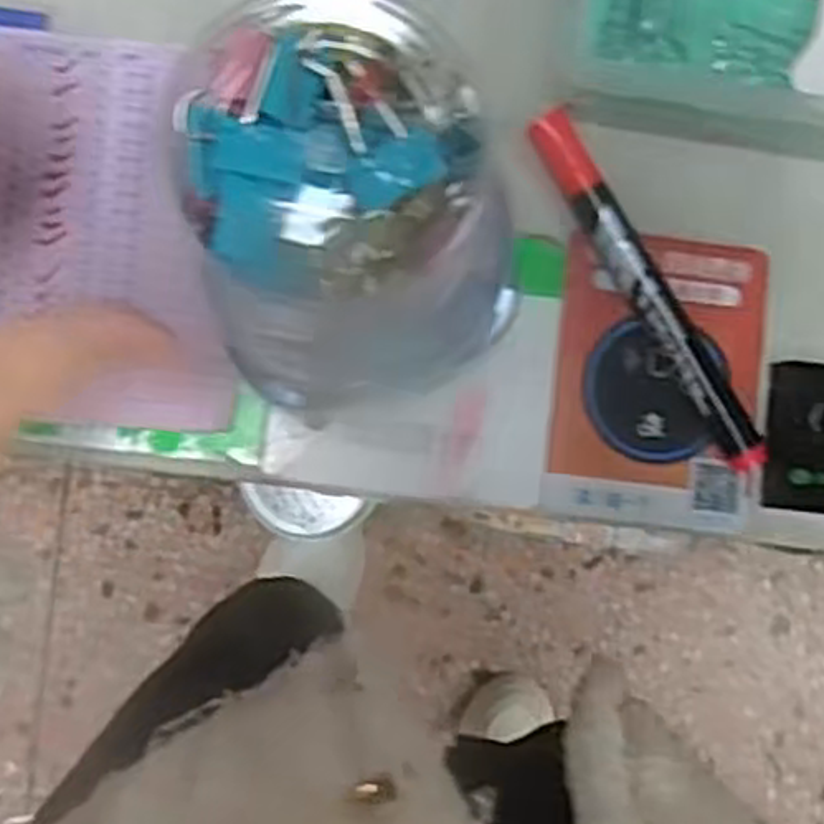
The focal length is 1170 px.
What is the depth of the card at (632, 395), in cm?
42.5
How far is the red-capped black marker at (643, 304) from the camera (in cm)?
41.9
